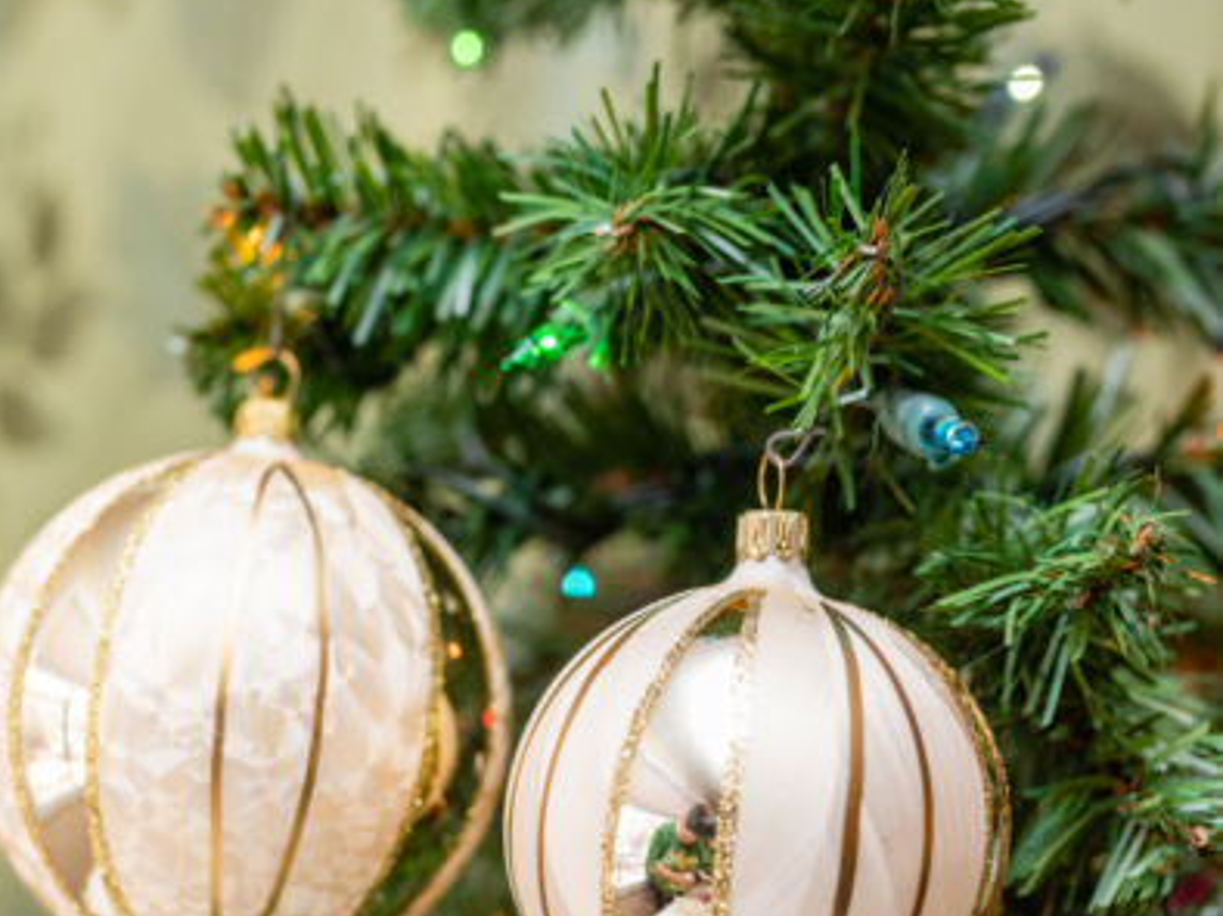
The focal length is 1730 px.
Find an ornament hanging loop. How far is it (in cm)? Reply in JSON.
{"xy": [262, 395], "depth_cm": 29.4}
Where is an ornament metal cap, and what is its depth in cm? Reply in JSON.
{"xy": [774, 523], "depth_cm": 24.7}
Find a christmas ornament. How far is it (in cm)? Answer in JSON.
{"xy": [237, 712], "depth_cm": 25.1}
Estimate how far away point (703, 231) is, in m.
0.25
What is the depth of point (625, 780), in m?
0.23
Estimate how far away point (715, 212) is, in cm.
24.6
